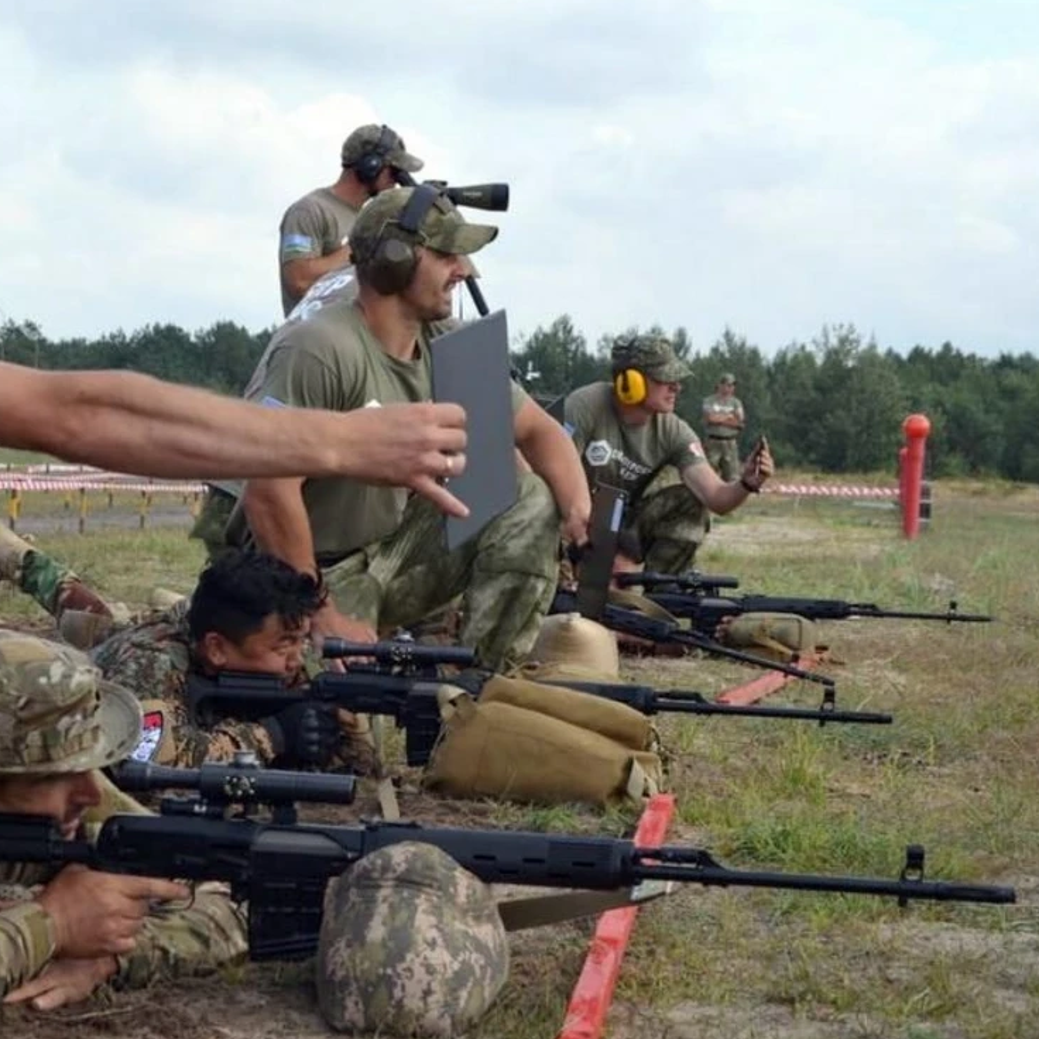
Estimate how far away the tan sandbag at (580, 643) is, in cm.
813.3
